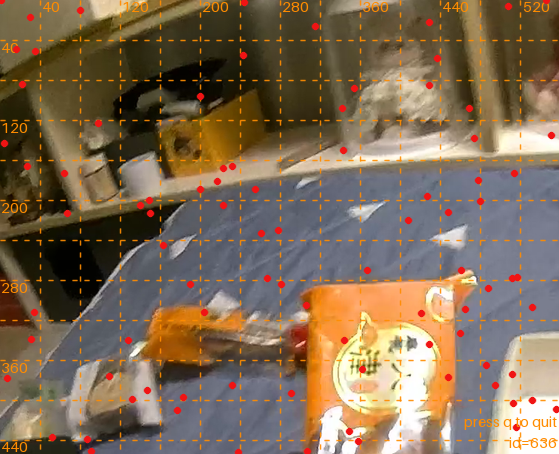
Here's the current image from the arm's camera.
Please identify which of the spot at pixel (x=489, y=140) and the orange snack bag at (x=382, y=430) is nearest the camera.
The orange snack bag at (x=382, y=430).
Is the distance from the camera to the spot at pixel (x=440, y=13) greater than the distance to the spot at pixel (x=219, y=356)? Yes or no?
Yes.
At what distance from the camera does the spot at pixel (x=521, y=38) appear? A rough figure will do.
Around 630 mm.
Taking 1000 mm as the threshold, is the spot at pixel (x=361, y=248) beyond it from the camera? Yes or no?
No.
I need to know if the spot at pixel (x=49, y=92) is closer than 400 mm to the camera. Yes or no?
No.
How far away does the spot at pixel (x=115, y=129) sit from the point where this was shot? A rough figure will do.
Around 972 mm.
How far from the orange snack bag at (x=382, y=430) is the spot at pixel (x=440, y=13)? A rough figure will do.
Around 614 mm.
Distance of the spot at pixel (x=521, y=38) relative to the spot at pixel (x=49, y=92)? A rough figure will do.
Around 749 mm.
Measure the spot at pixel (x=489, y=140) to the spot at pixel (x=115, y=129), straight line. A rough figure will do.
Around 657 mm.
